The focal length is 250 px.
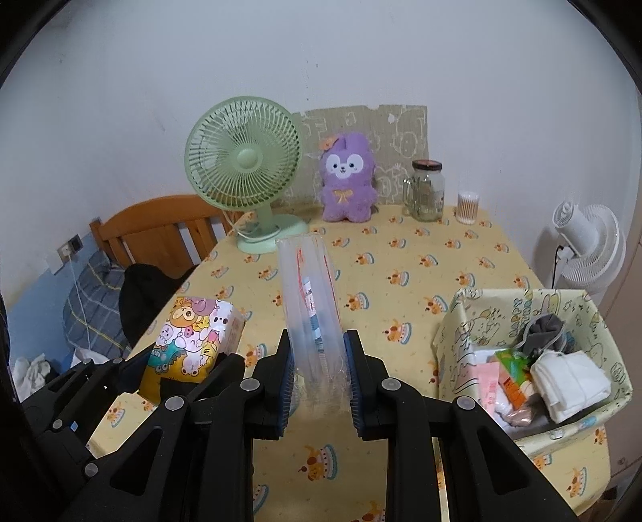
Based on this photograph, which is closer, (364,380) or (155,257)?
(364,380)

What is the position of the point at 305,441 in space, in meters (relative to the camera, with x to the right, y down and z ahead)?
(-0.013, 0.164, 0.205)

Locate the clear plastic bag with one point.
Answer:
(309, 297)

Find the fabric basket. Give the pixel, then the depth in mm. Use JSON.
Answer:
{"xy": [454, 321], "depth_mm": 195}

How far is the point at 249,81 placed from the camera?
0.493m

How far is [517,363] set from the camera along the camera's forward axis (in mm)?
180

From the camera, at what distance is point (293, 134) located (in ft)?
1.284

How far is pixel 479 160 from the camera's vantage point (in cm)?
51.4

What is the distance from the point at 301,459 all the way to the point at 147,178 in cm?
96.3

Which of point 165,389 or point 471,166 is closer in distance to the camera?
point 165,389

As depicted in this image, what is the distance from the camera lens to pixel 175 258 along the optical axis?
0.883 metres

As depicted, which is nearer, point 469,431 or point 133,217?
point 469,431

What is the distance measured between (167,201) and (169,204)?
0.016m

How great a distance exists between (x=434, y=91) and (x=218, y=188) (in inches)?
21.89

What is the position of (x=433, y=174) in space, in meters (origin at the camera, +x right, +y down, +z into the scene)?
(0.255, -0.223, 0.475)

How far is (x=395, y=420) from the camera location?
0.062 m

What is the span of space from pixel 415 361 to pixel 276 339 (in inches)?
7.11

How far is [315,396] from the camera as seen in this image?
94 millimetres

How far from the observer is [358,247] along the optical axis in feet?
1.587
